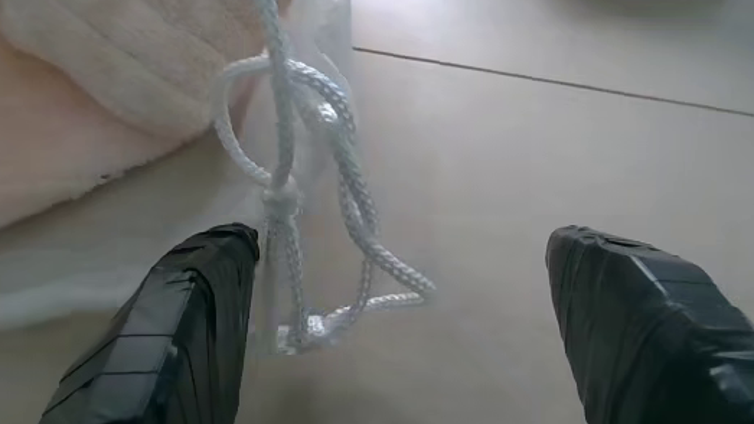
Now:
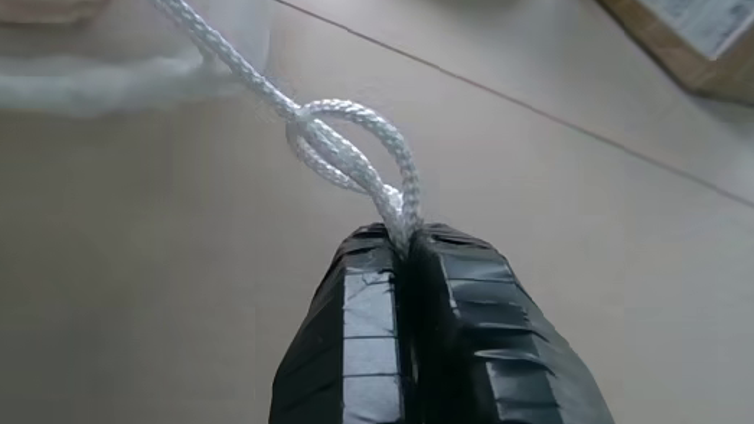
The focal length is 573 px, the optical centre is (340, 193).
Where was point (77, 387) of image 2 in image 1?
out of view
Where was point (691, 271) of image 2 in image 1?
out of view
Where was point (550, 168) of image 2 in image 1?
out of view
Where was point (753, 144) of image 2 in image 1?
out of view
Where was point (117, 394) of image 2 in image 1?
out of view
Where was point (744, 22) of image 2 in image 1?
out of view
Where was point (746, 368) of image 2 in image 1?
out of view
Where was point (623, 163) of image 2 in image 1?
out of view
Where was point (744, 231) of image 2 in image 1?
out of view
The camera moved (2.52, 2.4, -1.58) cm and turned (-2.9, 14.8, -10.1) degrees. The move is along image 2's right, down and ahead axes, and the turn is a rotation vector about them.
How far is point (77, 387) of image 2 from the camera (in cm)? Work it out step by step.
Match in image 1: out of view, so can't triangulate
Depth by eye ≈ 10.4 cm
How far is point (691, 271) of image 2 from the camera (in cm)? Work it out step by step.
Match in image 1: out of view, so can't triangulate
Depth by eye ≈ 19.4 cm
